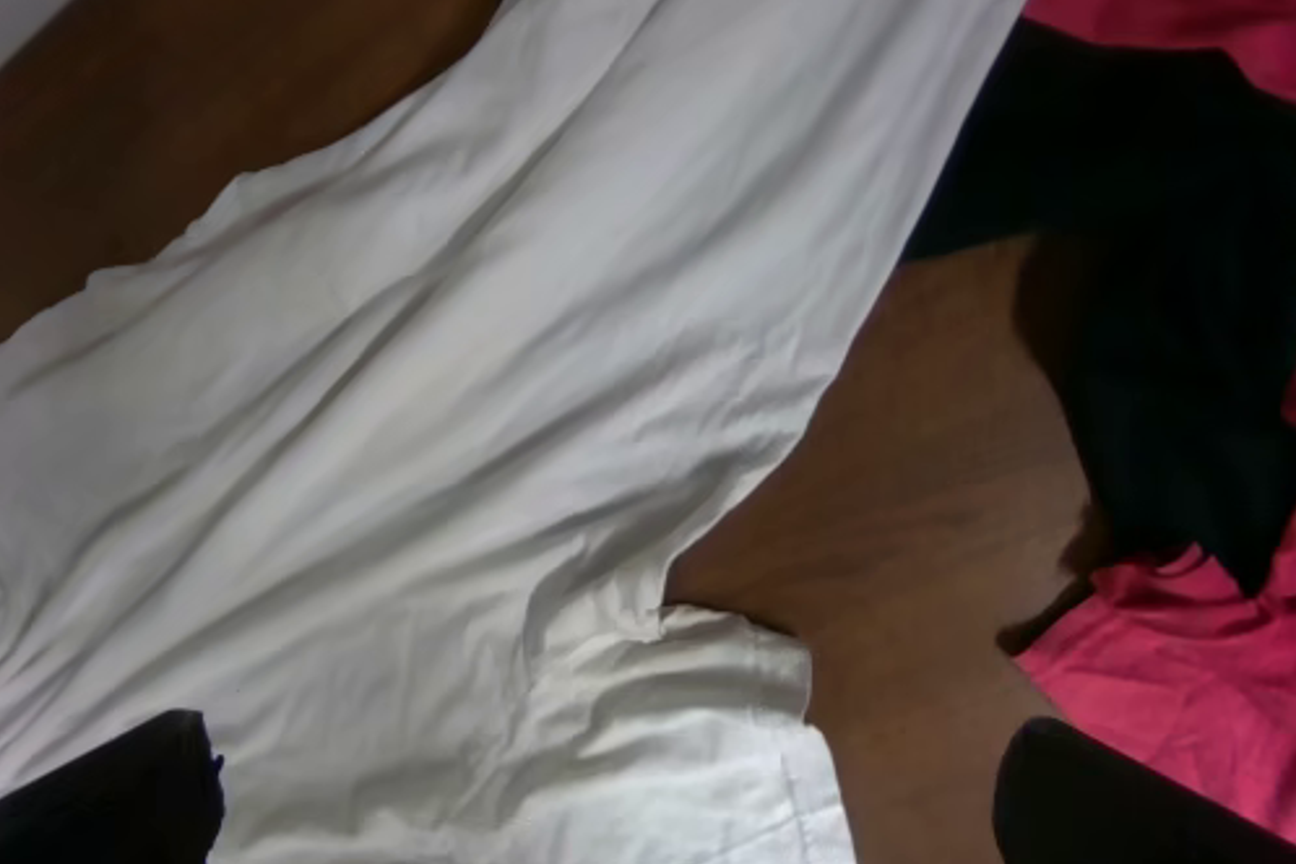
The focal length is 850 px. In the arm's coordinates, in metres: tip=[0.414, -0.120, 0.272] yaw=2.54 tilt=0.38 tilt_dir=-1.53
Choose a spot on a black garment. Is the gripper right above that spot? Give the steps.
Black garment: pixel (1125, 149)
Where the gripper would land: (764, 453)
Gap right in the image ≈ 0.125 m
Gap up in the image ≈ 0.116 m
Image right, in the arm's axes = (cos(yaw), sin(yaw)) = (cos(2.54), sin(2.54)) = (-0.824, 0.566)
Image up, in the arm's axes = (-sin(yaw), cos(yaw)) = (-0.566, -0.824)
Move = gap right · image right + gap up · image up = 0.125 · (-0.824, 0.566) + 0.116 · (-0.566, -0.824) = (-0.169, -0.025) m
New position = tip + move = (0.414, -0.120) + (-0.169, -0.025) = (0.245, -0.145) m
Distance to move = √((-0.169)² + (-0.025)²) = 0.171 m
Lined up (within 0.02 m)? 0.171 ≥ 0.02, so no
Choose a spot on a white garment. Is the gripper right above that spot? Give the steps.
White garment: pixel (305, 495)
Where the gripper would land: (764, 453)
Gap right in the image ≈ -0.224 m
Gap up in the image ≈ -0.029 m
Image right, in the arm's axes = (cos(yaw), sin(yaw)) = (cos(2.54), sin(2.54)) = (-0.824, 0.566)
Image up, in the arm's axes = (-sin(yaw), cos(yaw)) = (-0.566, -0.824)
Move = gap right · image right + gap up · image up = -0.224 · (-0.824, 0.566) + (-0.029) · (-0.566, -0.824) = (0.201, -0.103) m
New position = tip + move = (0.414, -0.120) + (0.201, -0.103) = (0.615, -0.223) m
Distance to move = √(0.201² + (-0.103)²) = 0.226 m
Lined up (within 0.02 m)? 0.226 ≥ 0.02, so no
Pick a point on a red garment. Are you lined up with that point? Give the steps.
Red garment: pixel (1271, 696)
Where the gripper would land: (764, 453)
Gap right in the image ≈ 0.187 m
Gap up in the image ≈ -0.080 m
Image right, in the arm's axes = (cos(yaw), sin(yaw)) = (cos(2.54), sin(2.54)) = (-0.824, 0.566)
Image up, in the arm's axes = (-sin(yaw), cos(yaw)) = (-0.566, -0.824)
Move = gap right · image right + gap up · image up = 0.187 · (-0.824, 0.566) + (-0.080) · (-0.566, -0.824) = (-0.109, 0.172) m
New position = tip + move = (0.414, -0.120) + (-0.109, 0.172) = (0.305, 0.052) m
Distance to move = √((-0.109)² + 0.172²) = 0.204 m
Lined up (within 0.02 m)? 0.204 ≥ 0.02, so no
